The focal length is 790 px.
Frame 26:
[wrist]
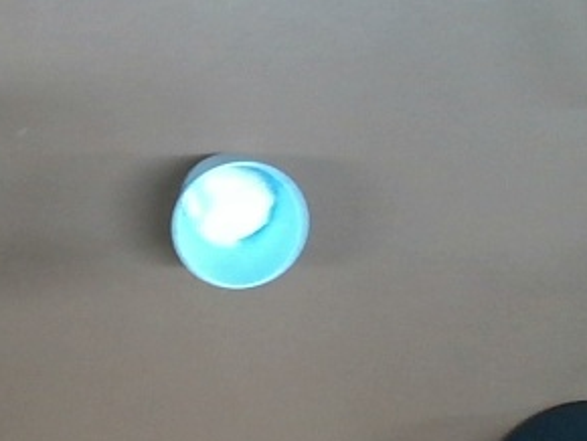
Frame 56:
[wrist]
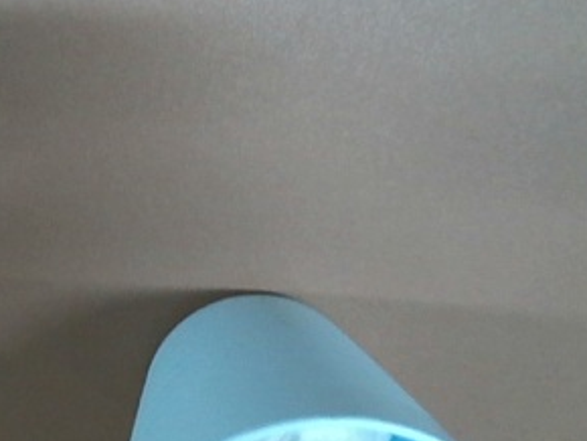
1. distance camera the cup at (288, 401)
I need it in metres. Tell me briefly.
Roughly 0.133 meters from the viewpoint.
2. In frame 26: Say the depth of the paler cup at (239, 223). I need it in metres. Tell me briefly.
Somewhere near 0.524 meters.
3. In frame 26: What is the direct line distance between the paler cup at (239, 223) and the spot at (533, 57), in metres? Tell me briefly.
The distance is about 0.222 meters.
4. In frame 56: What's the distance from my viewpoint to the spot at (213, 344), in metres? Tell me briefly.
Depth: 0.173 meters.
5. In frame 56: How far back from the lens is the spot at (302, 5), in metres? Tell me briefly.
Around 0.189 meters.
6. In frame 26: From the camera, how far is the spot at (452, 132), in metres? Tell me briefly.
It's roughly 0.556 meters from the lens.
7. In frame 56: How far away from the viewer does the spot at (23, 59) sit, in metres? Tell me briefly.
It's 0.179 meters away.
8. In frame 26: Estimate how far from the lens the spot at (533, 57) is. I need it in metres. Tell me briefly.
0.553 meters from the camera.
